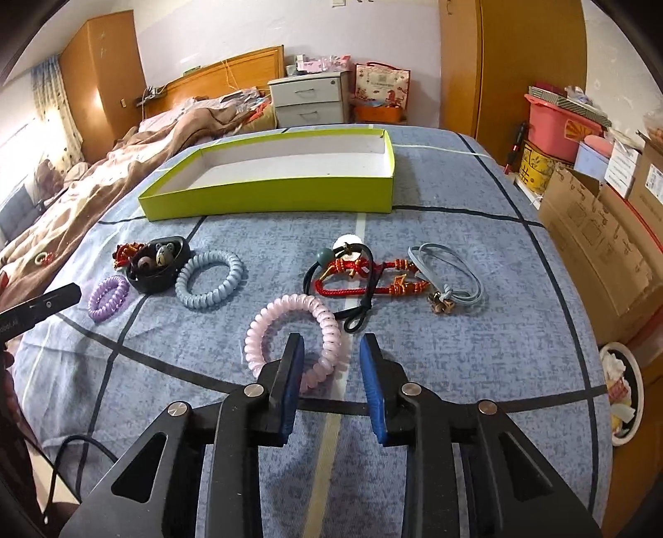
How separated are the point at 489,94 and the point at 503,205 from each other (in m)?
0.90

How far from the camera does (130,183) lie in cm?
53.5

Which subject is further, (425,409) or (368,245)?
(368,245)

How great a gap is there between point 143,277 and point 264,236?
0.339 feet

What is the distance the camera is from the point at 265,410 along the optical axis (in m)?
0.07

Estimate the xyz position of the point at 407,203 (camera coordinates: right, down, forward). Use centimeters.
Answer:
(6.7, -6.5, 20.9)

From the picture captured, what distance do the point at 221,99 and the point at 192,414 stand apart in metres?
1.86

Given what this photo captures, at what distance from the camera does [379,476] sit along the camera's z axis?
0.267 ft

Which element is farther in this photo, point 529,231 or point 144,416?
point 529,231

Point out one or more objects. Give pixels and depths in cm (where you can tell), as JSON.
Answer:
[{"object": "pink coil band", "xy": [290, 315]}, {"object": "counter", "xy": [477, 352], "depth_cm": 11.5}, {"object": "lime-green box", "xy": [269, 199], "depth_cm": 20.5}]

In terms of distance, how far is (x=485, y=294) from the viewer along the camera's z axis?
5.45 inches

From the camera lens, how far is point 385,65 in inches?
46.13

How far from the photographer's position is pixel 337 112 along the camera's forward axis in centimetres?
115.8

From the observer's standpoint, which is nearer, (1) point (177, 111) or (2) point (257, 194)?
(2) point (257, 194)

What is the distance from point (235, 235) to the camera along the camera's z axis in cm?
20.0

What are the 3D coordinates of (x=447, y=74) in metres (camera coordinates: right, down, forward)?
(0.675, -1.167, 0.988)

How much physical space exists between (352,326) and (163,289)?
0.14 meters

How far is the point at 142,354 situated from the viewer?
128 mm
